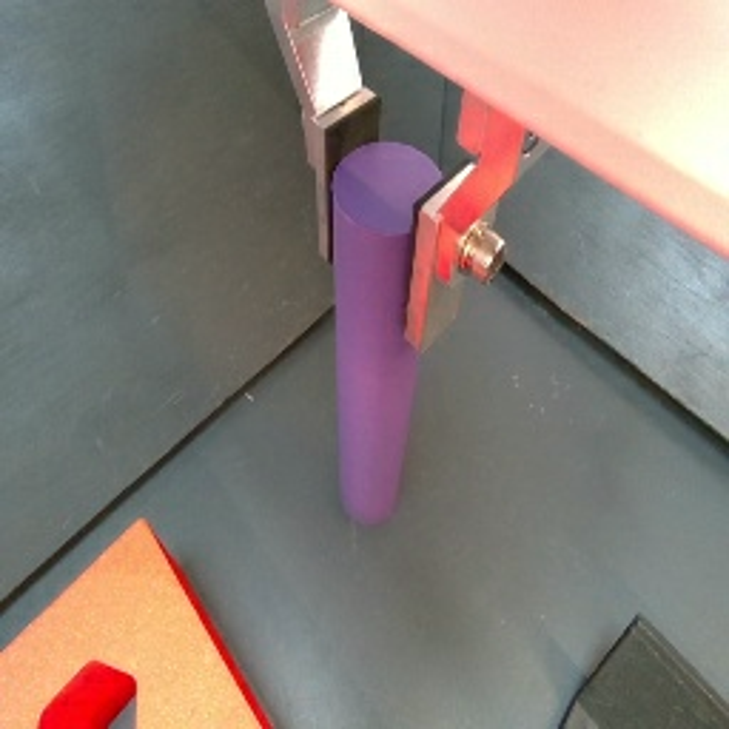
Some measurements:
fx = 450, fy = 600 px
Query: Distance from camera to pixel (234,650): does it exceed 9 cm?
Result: yes
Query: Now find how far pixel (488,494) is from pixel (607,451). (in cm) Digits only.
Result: 7.6
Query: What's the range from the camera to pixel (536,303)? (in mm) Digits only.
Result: 309
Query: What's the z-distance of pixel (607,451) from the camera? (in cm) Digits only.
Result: 25.7
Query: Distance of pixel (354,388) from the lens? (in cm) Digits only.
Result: 17.5
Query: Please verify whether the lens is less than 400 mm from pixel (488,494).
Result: yes
